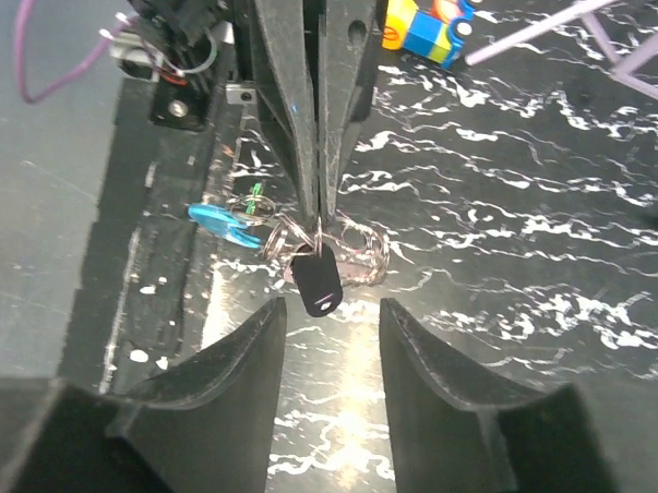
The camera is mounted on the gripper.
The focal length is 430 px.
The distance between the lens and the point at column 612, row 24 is 59.8 cm.
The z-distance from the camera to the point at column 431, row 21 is 52.8 cm.
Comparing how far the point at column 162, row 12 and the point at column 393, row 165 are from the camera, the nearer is the point at column 162, row 12.
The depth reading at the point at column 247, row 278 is 51.3 cm.
